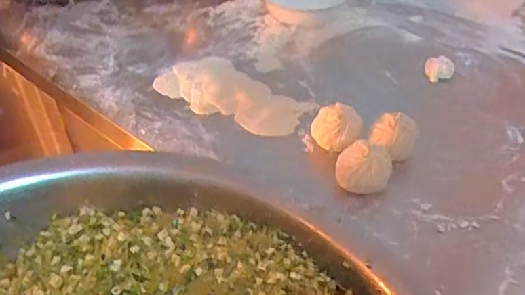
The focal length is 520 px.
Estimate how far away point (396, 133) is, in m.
0.690
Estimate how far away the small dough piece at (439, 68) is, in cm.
89.7
